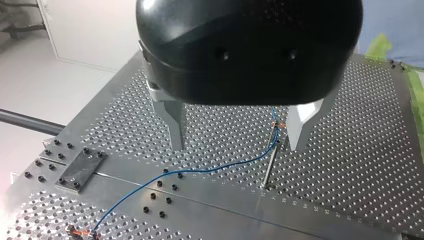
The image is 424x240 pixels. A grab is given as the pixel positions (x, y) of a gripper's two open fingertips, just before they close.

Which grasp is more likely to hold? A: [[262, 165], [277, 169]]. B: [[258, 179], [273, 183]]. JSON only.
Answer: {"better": "A", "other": "misses"}

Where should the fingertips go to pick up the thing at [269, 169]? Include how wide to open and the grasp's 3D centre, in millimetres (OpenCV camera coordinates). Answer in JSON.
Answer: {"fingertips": [[262, 166], [277, 171]], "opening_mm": 29, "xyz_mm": [104, 76, 583]}

